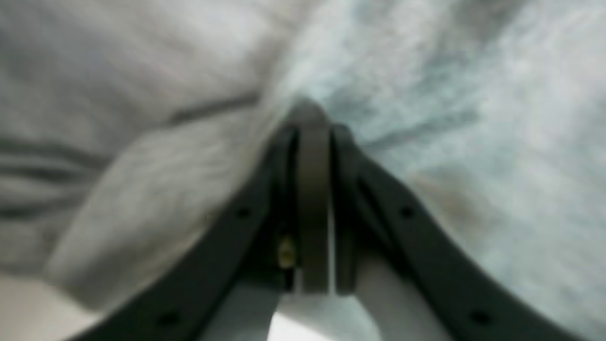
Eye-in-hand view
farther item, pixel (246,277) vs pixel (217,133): pixel (217,133)
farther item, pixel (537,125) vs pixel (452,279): pixel (537,125)
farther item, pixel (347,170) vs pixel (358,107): pixel (358,107)
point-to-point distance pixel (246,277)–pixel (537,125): 0.107 meters
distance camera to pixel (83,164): 0.132 meters
